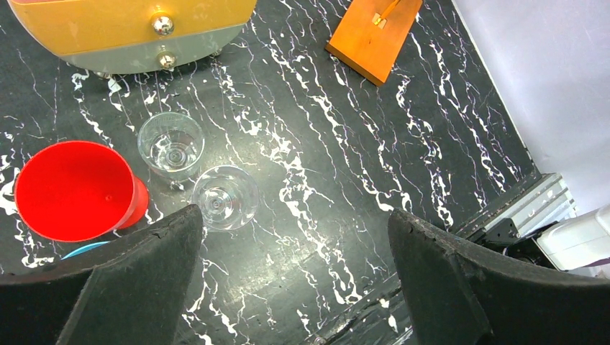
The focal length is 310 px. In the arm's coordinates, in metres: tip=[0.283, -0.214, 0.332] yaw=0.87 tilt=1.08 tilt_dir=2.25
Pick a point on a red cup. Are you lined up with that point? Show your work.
Red cup: at (81, 195)
Where the gripper would land, going straight down: (222, 223)
Gap right in the picture: about -0.154 m
Gap up in the picture: about 0.024 m
Picture right, in the arm's axes = (cos(yaw), sin(yaw)) = (cos(0.87), sin(0.87)) = (0.645, 0.764)
Picture up, in the arm's axes = (-sin(yaw), cos(yaw)) = (-0.764, 0.645)
Move = gap right * picture right + gap up * picture up = -0.154 * (0.645, 0.764) + 0.024 * (-0.764, 0.645) = (-0.118, -0.102) m
New position = tip + move = (0.283, -0.214) + (-0.118, -0.102) = (0.165, -0.316) m
Length of the move = sqrt((-0.118)^2 + (-0.102)^2) = 0.156 m
Lined up (within 0.02 m)? 0.156 >= 0.02, so no
